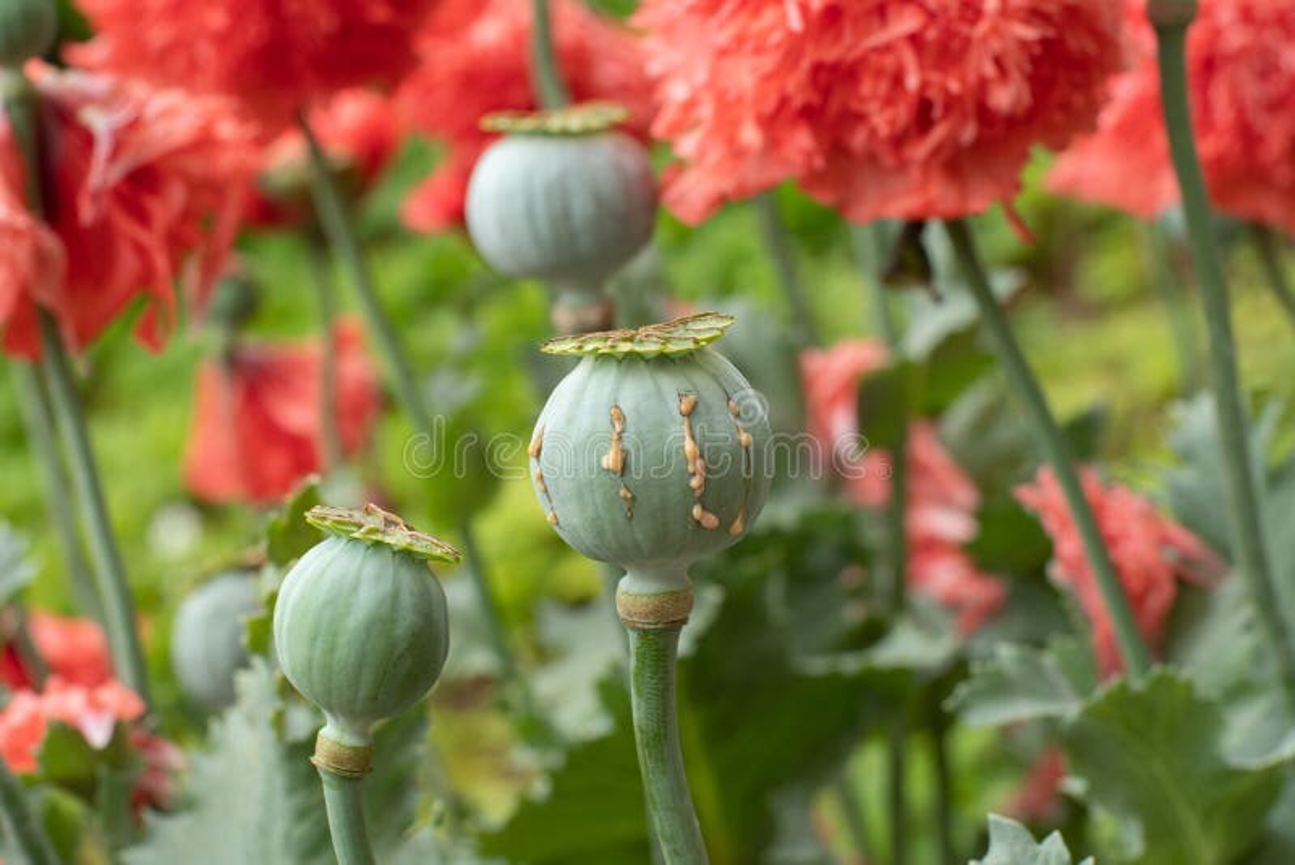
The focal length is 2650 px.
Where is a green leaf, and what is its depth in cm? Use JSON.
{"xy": [1027, 684], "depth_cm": 62.7}
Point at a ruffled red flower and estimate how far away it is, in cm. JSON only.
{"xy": [923, 490], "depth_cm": 85.5}
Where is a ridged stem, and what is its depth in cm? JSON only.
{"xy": [386, 344], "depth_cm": 73.5}
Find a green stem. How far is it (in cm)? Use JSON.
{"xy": [1052, 447], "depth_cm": 58.9}
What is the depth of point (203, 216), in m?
0.71
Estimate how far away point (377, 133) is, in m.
0.96
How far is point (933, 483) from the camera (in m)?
0.85
